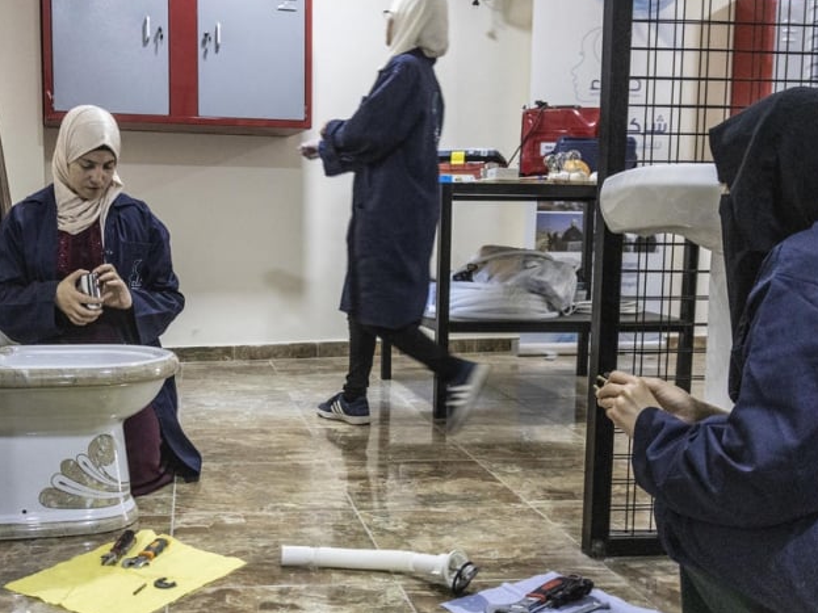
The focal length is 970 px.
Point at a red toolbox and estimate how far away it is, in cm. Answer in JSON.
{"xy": [552, 133], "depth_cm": 376.6}
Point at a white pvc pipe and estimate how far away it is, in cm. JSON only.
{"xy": [385, 561], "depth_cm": 189.9}
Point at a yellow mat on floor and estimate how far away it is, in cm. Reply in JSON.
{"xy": [125, 583], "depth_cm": 184.2}
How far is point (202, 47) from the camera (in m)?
3.873
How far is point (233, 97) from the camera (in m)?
3.924
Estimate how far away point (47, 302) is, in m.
2.288
